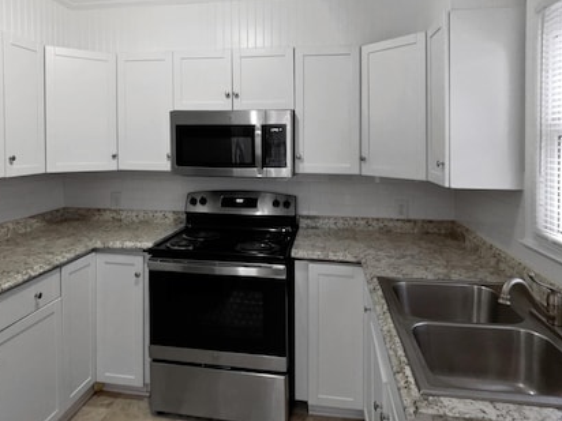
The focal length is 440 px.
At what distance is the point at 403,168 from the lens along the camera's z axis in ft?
8.17

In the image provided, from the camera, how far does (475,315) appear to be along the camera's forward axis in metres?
1.84

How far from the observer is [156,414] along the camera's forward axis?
2494 mm

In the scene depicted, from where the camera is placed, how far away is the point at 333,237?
277cm

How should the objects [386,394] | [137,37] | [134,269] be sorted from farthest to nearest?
[137,37] > [134,269] > [386,394]

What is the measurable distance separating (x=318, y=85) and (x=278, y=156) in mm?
507

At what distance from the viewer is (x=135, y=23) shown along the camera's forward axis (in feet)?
9.92

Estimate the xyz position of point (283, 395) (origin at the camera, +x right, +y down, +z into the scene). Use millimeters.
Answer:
(6, 985, 2348)

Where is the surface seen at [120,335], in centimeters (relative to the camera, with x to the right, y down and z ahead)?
(-97, 75, 258)

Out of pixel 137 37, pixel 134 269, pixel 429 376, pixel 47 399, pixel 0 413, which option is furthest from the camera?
pixel 137 37

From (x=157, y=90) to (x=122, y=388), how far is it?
192cm

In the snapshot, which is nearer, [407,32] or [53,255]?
[53,255]

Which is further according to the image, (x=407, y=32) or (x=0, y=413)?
(x=407, y=32)

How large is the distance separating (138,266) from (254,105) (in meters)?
1.22

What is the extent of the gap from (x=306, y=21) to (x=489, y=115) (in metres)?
1.43

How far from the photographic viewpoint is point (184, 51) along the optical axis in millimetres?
2760

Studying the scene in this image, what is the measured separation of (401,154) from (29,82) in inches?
85.6

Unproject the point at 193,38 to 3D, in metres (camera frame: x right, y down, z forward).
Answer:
(-0.61, -1.19, 2.98)

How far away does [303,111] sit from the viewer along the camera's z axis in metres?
2.73

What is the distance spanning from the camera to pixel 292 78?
2.72m

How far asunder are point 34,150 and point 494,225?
2566mm

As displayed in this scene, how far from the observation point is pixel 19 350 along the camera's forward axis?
6.33ft

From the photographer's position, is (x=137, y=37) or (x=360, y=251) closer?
(x=360, y=251)
